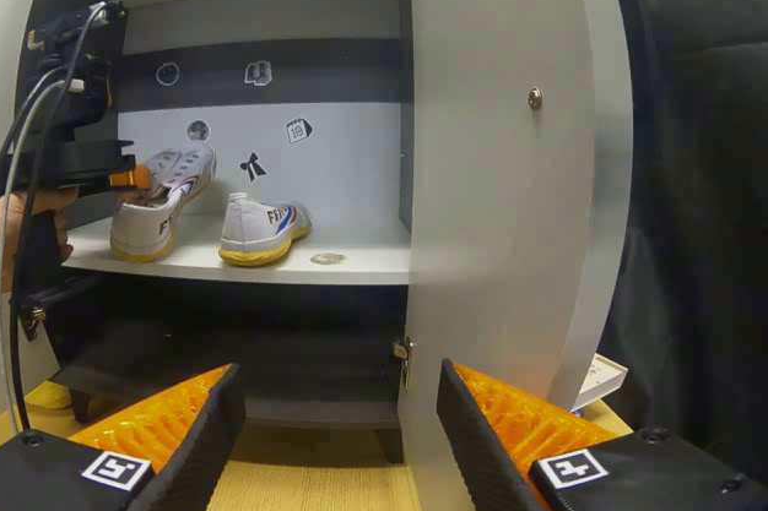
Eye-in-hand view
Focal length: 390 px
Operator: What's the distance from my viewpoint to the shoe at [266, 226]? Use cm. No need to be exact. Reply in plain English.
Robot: It's roughly 38 cm from the lens.
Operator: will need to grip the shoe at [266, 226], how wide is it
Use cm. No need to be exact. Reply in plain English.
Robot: About 7 cm.
